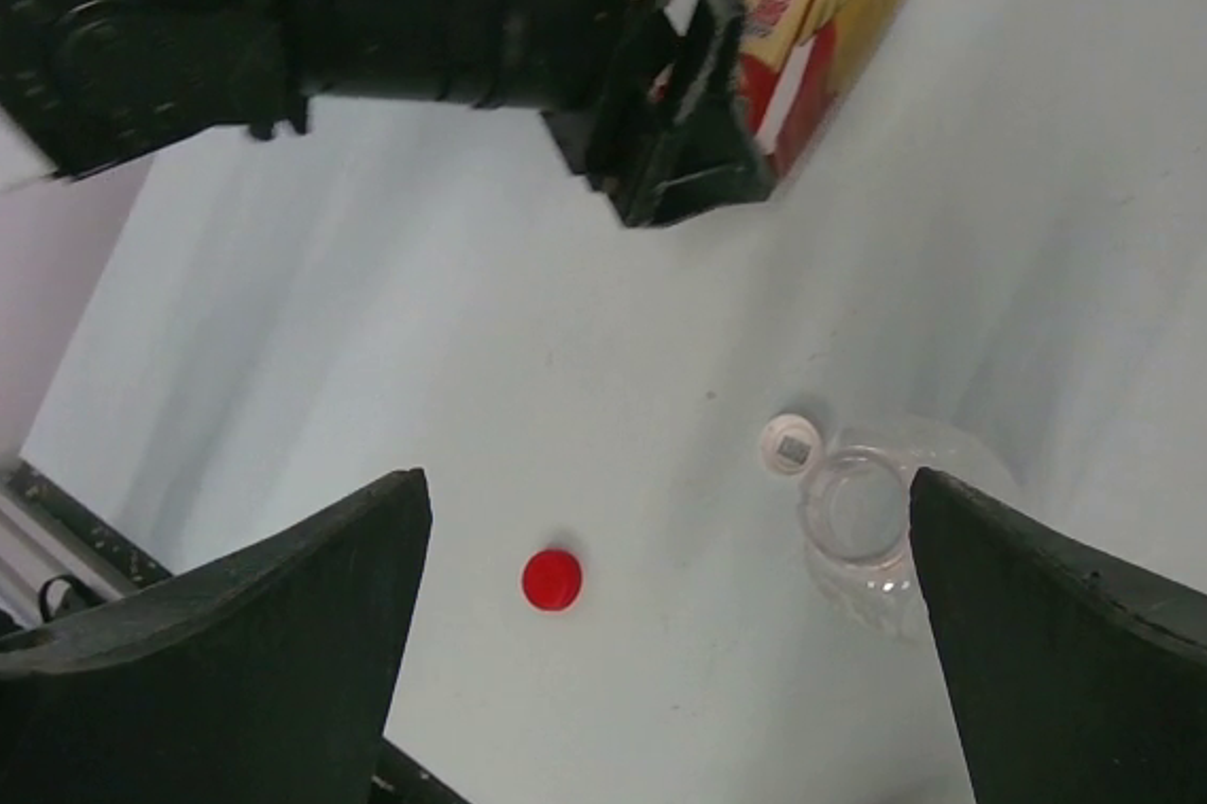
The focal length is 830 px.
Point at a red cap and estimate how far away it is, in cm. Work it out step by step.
Position in the image: (552, 580)
Edges: (552, 544), (552, 612)
Span in the image = 612 - 544 = 68 px
True span ≈ 3.6 cm
Depth = focal length * true span / span in the image = 830 * 3.6 / 68 = 43.9 cm
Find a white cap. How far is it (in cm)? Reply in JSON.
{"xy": [790, 442], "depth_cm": 41.1}
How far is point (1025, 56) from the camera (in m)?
0.407
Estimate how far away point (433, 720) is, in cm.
46.2
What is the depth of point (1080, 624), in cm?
8.6
